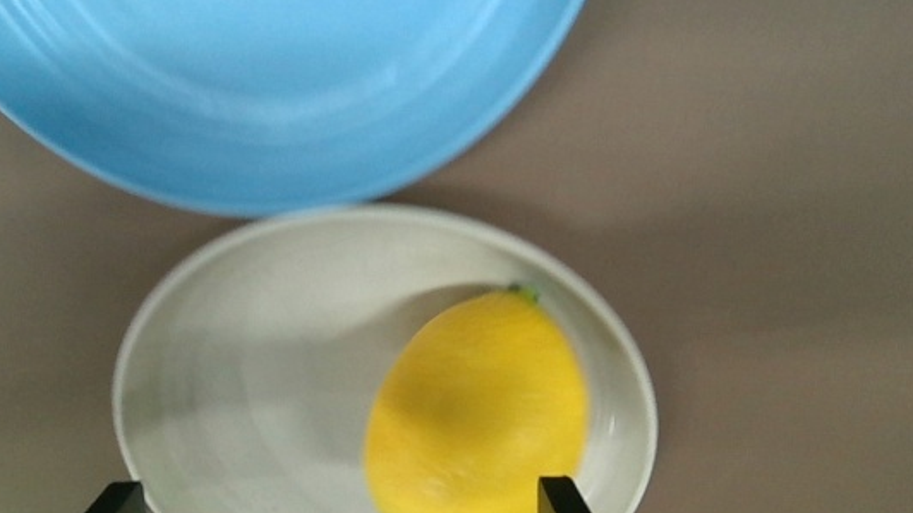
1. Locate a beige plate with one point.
x=247, y=417
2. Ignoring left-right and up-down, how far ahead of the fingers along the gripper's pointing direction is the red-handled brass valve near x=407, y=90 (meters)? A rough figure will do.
I'd need a view that shows the red-handled brass valve, and this one doesn't.
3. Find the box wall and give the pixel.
I can't find the box wall in this picture.
